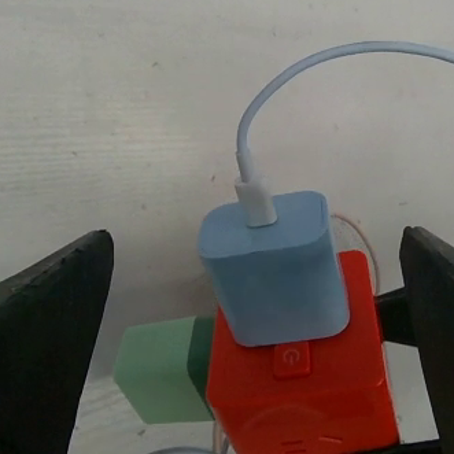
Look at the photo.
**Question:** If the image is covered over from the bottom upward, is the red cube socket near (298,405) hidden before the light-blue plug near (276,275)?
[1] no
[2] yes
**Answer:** 2

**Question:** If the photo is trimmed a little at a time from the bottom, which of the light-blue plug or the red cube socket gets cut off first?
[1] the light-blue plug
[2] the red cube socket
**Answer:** 2

